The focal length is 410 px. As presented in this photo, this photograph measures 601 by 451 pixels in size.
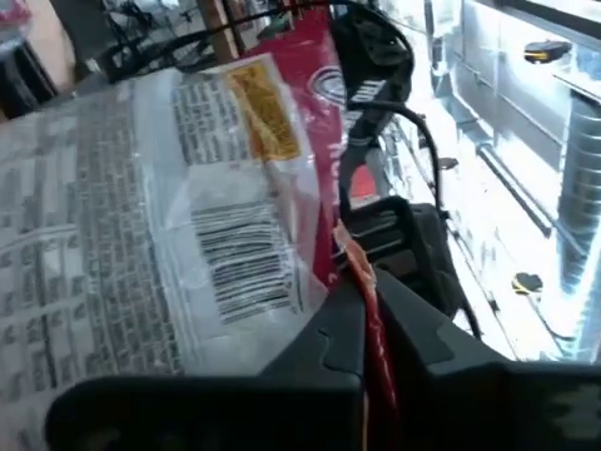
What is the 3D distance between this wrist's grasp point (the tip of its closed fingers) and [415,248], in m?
0.07

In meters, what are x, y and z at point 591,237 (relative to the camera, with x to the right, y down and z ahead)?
(1.827, 0.075, 2.467)

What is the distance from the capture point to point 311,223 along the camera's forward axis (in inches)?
4.26

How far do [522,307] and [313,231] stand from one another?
4.23 meters

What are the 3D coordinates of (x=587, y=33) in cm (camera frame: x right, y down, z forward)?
(111.7, -74.6, 152.0)

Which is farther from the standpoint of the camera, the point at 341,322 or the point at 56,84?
the point at 56,84

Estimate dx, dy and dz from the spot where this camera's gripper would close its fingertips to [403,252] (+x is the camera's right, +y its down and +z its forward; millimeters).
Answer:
(29, -7, 58)

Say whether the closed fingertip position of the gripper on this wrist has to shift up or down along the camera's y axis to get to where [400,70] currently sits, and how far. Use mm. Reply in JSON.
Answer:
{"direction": "up", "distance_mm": 166}

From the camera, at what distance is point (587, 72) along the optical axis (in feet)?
7.25

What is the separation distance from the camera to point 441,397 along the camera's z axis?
53 mm

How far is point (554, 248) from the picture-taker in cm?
290.3

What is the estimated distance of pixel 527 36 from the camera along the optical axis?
9.174 feet

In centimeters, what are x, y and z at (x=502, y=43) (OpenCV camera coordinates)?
(158.4, -142.6, 309.6)

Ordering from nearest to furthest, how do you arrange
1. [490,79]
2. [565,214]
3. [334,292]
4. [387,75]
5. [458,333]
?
[458,333], [334,292], [387,75], [565,214], [490,79]

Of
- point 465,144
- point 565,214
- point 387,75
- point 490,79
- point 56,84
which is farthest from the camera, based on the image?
point 465,144

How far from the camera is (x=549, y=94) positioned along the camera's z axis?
2748 mm

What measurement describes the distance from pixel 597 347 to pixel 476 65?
102.11 inches

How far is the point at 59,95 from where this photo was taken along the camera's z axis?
48.5 centimetres

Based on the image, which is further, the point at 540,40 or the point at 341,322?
the point at 540,40

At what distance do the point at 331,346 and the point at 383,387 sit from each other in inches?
0.84

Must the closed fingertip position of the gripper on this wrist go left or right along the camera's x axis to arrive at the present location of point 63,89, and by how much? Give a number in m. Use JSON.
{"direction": "left", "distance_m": 0.306}

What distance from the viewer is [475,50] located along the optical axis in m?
3.53

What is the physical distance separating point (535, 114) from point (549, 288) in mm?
1402

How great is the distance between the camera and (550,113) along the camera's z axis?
2.79m

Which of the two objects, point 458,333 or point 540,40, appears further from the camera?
point 540,40

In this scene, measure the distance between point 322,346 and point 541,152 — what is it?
11.435 ft

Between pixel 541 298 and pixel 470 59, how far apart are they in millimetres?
2246
